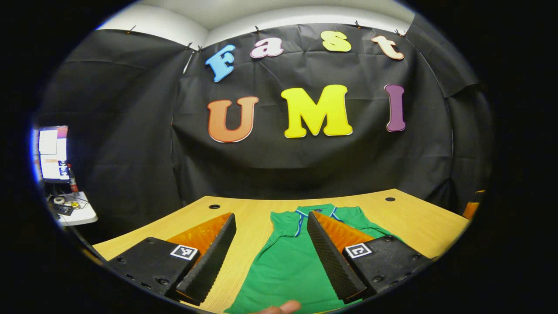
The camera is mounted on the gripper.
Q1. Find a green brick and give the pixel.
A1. not visible

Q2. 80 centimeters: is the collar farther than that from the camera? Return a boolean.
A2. false

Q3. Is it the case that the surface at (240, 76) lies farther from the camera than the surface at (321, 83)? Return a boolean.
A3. true

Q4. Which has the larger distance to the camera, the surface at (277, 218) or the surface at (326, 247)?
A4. surface at (277, 218)

